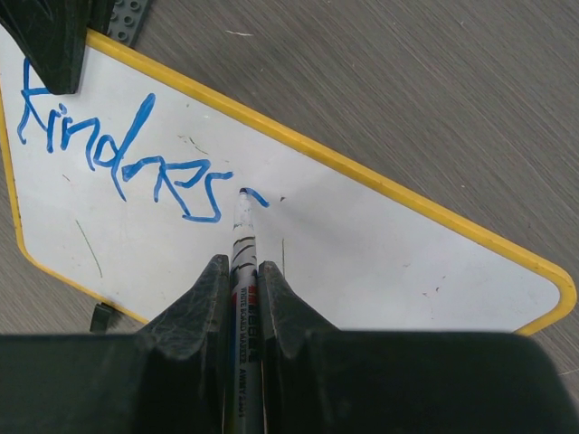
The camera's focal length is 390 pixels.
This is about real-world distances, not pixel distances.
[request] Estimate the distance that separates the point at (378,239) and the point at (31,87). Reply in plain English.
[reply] Straight-line distance, the point at (378,239) to the point at (31,87): 19.0 centimetres.
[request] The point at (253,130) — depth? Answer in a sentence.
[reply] From where the picture was taken, the point at (253,130) is about 17.1 centimetres away.
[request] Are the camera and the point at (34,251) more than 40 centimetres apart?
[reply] no
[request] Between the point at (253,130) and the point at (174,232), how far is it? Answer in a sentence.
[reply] The distance from the point at (174,232) to the point at (253,130) is 9.0 centimetres.
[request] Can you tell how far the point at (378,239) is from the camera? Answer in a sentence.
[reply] In this image, the depth of the point at (378,239) is roughly 19.1 centimetres.
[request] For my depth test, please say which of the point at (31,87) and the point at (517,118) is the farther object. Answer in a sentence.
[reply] Of the two, the point at (31,87) and the point at (517,118), the farther is the point at (517,118).
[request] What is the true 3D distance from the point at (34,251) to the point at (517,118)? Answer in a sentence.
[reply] A string stretched from the point at (34,251) to the point at (517,118) would measure 45.0 centimetres.
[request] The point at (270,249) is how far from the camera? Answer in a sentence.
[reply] The point at (270,249) sits 21.4 centimetres from the camera.
